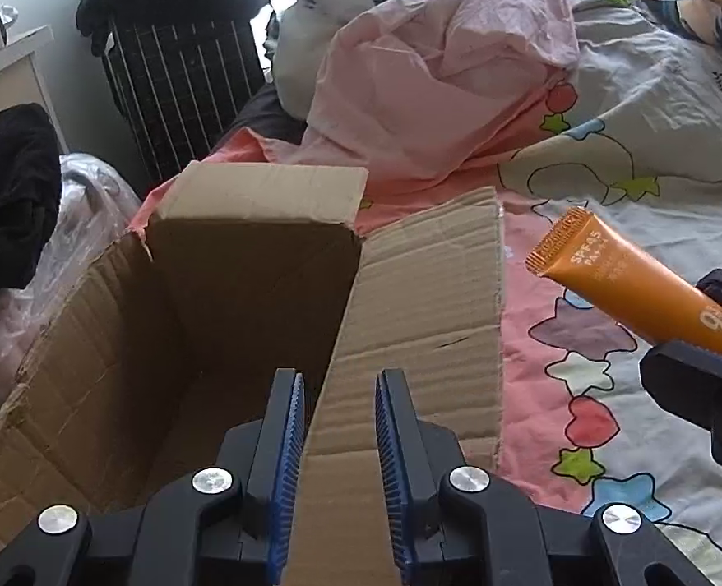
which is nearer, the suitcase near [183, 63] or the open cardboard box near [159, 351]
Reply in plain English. In the depth comparison of the suitcase near [183, 63] and the open cardboard box near [159, 351], the closer one is the open cardboard box.
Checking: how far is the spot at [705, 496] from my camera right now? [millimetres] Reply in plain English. The camera's distance to the spot at [705, 496] comes out to 291 mm.
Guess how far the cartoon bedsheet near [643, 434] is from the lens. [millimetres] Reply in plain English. Seen from the camera, the cartoon bedsheet near [643, 434] lies at a depth of 336 mm.
